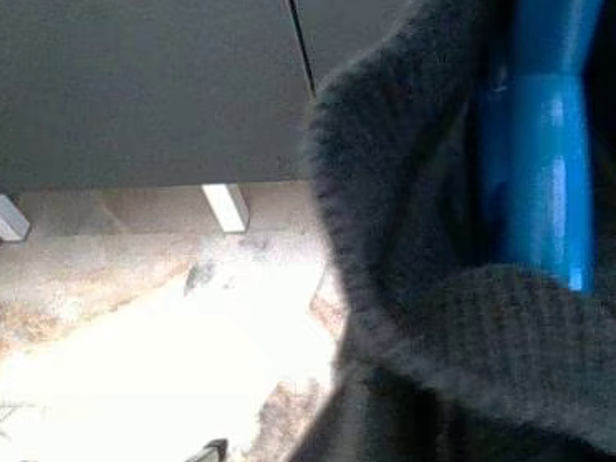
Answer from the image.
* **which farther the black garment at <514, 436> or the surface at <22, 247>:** surface at <22, 247>
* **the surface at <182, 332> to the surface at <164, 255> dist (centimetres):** 16.3
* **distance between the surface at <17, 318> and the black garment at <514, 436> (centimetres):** 118.1
